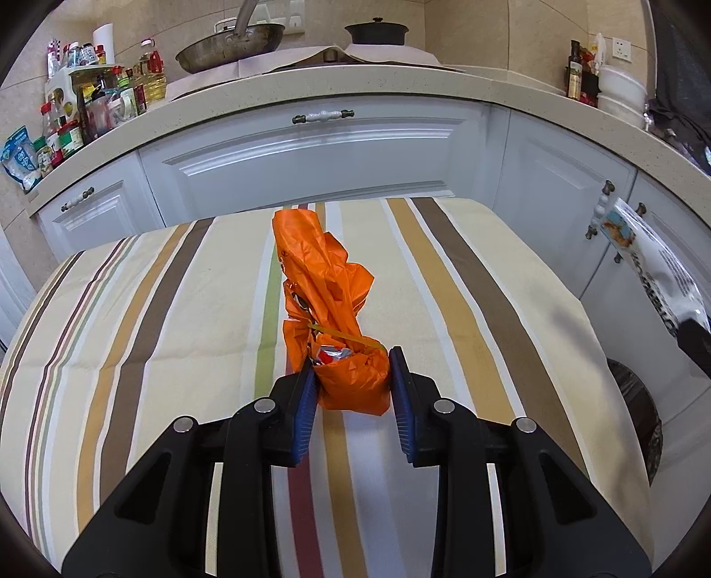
(1) Estimate how far from the lens point x=332, y=506 is.
A. 10.3 centimetres
B. 4.9 centimetres
Solution: A
(2) Estimate how far from the lens point x=468, y=254 is.
A. 24.4 centimetres
B. 11.6 centimetres
C. 107.9 centimetres
D. 51.3 centimetres
Solution: A
(3) Estimate how far from the lens point x=410, y=468 is.
A. 26.4 centimetres
B. 11.6 centimetres
C. 7.7 centimetres
D. 17.5 centimetres
Solution: B
(4) Estimate how far from the lens point x=324, y=258 is.
A. 10.2 centimetres
B. 29.4 centimetres
C. 6.0 centimetres
D. 17.3 centimetres
Solution: A
(5) Estimate how far from the lens point x=568, y=278 is.
A. 45.0 centimetres
B. 22.2 centimetres
Solution: A
